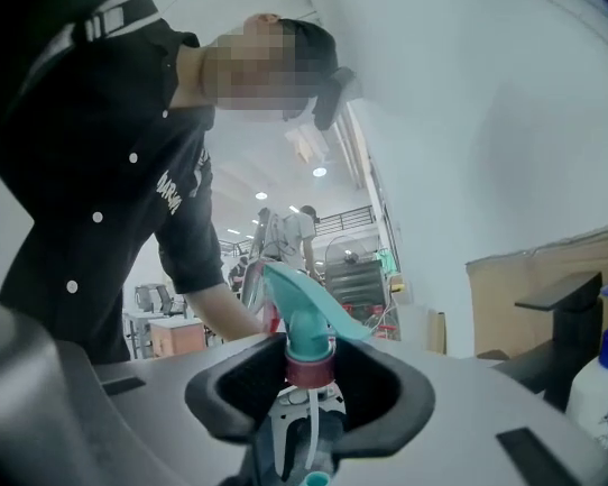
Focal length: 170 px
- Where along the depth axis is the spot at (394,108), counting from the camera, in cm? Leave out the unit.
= 68.5
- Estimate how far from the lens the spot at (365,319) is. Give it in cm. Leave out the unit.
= 116.7
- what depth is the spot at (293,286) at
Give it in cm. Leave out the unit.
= 9.4
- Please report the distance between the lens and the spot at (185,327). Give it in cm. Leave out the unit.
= 148.0
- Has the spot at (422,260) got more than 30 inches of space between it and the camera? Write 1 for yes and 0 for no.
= 1
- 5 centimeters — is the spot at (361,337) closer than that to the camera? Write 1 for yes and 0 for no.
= 0
